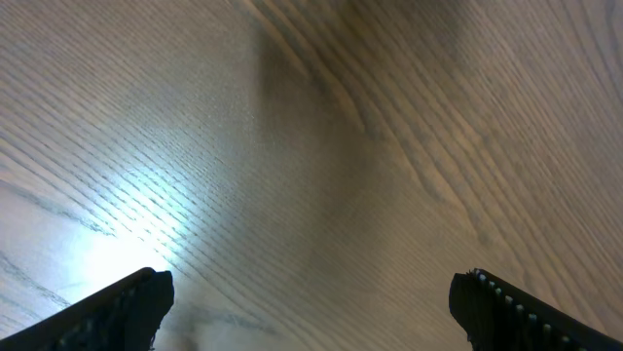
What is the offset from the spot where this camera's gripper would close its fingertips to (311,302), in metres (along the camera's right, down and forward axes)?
(-0.001, 0.079, 0.187)

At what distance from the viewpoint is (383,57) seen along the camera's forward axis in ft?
0.816

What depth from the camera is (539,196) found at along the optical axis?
12.38 inches

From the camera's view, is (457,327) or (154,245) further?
(457,327)

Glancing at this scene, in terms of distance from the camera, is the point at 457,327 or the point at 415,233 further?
the point at 457,327

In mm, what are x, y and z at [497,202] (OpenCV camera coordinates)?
(178, 25, 304)

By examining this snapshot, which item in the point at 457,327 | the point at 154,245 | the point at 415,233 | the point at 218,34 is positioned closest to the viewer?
the point at 218,34

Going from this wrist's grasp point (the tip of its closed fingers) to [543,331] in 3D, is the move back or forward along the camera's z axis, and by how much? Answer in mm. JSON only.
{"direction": "back", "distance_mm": 31}

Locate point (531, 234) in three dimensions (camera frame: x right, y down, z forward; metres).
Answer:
(0.225, 0.060, 0.323)

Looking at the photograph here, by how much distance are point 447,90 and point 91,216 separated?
295 mm

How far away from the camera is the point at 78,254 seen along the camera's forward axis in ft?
0.756

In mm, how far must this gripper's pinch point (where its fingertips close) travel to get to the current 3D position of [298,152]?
164

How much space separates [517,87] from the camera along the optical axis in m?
0.282

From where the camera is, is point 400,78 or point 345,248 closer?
point 400,78

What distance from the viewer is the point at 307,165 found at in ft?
0.834

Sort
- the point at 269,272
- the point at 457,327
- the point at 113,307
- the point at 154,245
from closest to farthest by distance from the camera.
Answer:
the point at 113,307, the point at 154,245, the point at 269,272, the point at 457,327

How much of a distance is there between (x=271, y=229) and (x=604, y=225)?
0.365 metres

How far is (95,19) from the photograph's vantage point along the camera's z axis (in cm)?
20.2

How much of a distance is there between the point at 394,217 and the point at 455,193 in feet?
0.205

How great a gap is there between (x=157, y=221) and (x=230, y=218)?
2.11 inches

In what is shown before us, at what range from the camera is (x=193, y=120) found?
22.8 centimetres

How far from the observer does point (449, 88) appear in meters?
0.267

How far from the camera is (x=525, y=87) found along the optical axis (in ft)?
0.930

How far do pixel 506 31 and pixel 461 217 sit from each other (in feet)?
0.549

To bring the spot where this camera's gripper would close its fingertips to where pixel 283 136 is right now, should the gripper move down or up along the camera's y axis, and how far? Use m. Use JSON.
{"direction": "up", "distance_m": 0.065}

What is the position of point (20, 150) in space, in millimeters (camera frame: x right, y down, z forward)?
(-195, -17, 208)

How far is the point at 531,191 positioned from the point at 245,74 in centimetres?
29.0
